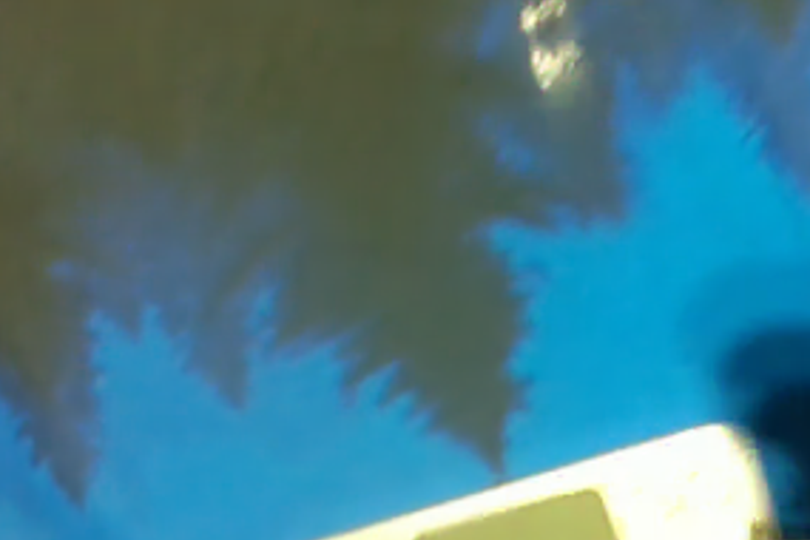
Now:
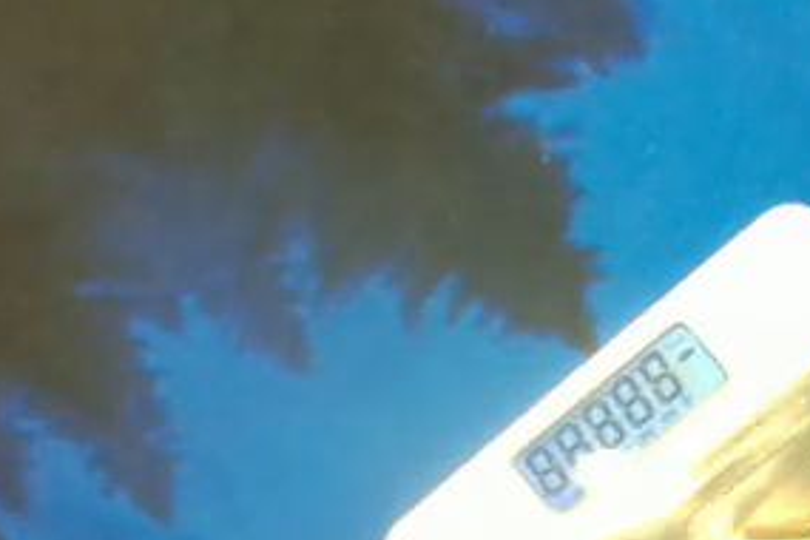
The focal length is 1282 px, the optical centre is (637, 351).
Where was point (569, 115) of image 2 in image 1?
[541, 256]
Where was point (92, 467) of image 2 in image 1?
[24, 431]
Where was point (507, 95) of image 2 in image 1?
[494, 222]
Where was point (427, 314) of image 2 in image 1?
[363, 391]
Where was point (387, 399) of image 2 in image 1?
[306, 453]
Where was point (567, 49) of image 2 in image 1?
[558, 197]
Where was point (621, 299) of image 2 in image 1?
[537, 434]
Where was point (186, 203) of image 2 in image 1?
[172, 224]
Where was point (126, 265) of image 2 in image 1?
[102, 262]
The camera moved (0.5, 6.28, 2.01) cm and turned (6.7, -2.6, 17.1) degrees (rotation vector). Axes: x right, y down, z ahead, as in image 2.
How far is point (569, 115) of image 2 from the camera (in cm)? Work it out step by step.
In image 1: (541, 256)
Lens distortion: small
With the camera's turn undone = (541, 256) rotated by (-6.7, 2.6, -17.1) degrees = (597, 428)
Disparity in y = 428 − 115 = 313 px
Pixels from centre = 428 − 351 = 77 px
Depth = (focal length × move down − pixels from centre × move ahead) ÷ disparity = (1282 × 6.28 − 77 × 2.01) ÷ 313 = (8050.96 − 154.77) ÷ 313 = 7896.19 ÷ 313 = 25.2 cm
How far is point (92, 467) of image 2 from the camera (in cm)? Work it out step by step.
In image 1: (24, 431)
Lens distortion: small
With the camera's turn undone = (24, 431) rotated by (-6.7, 2.6, -17.1) degrees = (153, 748)
Disparity in y = 748 − 467 = 281 px
Pixels from centre = 748 − 351 = 397 px
Depth = (focal length × move down − pixels from centre × move ahead) ÷ disparity = (1282 × 6.28 − 397 × 2.01) ÷ 281 = (8050.96 − 797.97) ÷ 281 = 7252.99 ÷ 281 = 25.8 cm
